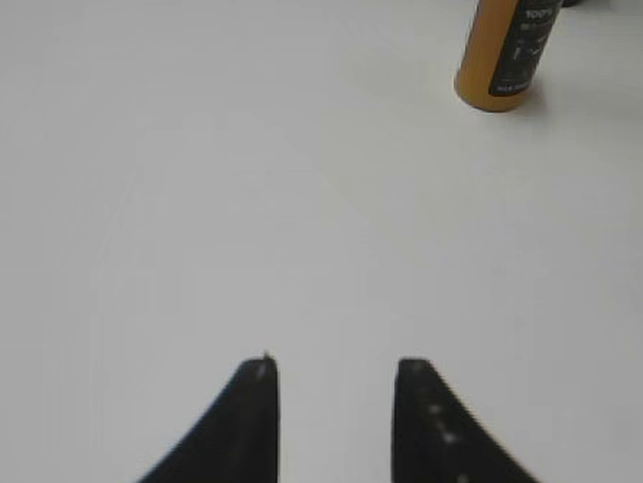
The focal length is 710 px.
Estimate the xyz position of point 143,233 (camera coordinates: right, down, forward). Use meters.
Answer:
(-0.102, -0.005, 0.408)

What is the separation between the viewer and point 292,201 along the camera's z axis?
42.6cm

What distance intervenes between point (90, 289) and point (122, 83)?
173mm

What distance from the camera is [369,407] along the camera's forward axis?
345 millimetres

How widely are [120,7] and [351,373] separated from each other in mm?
353

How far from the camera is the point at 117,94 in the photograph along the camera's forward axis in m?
0.48

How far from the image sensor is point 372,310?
1.244 ft

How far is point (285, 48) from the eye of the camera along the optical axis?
51.9 cm

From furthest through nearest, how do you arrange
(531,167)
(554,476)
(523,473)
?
(531,167) > (554,476) > (523,473)

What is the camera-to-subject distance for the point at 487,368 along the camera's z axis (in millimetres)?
360

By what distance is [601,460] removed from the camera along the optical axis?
1.090 ft

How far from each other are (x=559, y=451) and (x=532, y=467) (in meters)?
0.02

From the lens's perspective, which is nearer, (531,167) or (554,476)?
(554,476)

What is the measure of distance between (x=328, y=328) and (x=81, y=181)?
0.18 meters

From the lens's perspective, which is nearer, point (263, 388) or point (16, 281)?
point (263, 388)

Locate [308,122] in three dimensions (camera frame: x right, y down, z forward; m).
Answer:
(-0.009, -0.080, 0.471)

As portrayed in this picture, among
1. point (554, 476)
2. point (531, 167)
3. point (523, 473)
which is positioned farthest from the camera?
point (531, 167)

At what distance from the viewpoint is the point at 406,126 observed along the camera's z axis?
470mm

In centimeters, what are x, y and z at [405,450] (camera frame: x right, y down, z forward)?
(1.2, 3.0, 10.4)

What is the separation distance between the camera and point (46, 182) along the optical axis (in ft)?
1.41

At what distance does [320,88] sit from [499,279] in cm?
18.9

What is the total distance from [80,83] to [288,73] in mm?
143

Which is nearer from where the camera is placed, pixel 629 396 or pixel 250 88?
pixel 629 396
